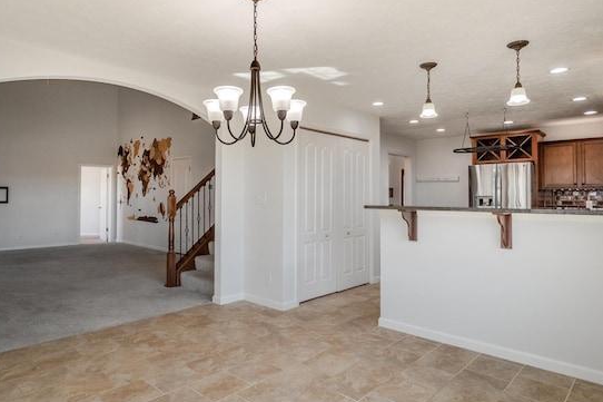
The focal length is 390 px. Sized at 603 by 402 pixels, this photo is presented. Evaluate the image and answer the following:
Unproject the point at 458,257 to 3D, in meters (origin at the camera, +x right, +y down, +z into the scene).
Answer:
(1.41, 0.51, 3.56)

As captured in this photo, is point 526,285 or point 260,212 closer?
point 526,285

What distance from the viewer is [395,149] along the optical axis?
8039mm

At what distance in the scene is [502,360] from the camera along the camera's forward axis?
10.7 feet

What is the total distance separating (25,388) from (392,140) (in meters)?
6.98

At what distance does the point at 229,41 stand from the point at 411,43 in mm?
1502

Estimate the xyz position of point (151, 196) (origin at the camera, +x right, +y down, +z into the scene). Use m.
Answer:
(-3.63, -0.11, 9.34)

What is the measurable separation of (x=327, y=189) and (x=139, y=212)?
6.35 metres

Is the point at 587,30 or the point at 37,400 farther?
the point at 587,30

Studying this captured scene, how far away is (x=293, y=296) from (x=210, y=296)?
116cm

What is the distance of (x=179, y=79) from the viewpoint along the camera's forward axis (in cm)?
421

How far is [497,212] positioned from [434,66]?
1542mm

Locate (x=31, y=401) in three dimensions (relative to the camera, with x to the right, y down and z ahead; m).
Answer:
(-1.75, 1.30, 2.49)

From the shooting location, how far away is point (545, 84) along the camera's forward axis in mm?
4434

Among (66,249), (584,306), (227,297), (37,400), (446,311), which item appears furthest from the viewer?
(66,249)

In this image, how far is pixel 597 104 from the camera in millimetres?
5402

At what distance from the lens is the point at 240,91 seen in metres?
2.53

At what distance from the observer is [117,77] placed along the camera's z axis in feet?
12.4

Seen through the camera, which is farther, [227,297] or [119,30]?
[227,297]

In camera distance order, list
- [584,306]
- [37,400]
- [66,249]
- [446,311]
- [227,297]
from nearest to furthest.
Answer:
[37,400] → [584,306] → [446,311] → [227,297] → [66,249]

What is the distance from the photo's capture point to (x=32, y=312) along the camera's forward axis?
433cm

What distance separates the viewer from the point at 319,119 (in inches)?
199

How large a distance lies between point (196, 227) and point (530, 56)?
6.45 metres
